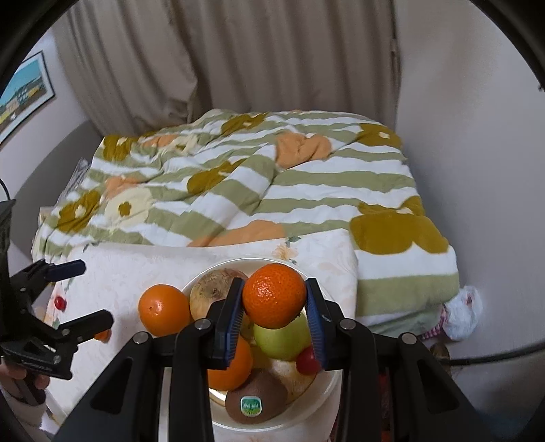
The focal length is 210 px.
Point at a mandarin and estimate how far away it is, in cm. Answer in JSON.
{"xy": [275, 292], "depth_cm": 9.9}
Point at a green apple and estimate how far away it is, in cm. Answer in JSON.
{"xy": [284, 342], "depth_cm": 16.7}
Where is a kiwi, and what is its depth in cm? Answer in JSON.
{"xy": [260, 398], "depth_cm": 13.7}
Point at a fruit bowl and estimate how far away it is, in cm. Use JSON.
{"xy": [326, 381], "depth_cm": 15.3}
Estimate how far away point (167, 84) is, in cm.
87.4
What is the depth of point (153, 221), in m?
0.638
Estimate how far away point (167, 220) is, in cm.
61.7
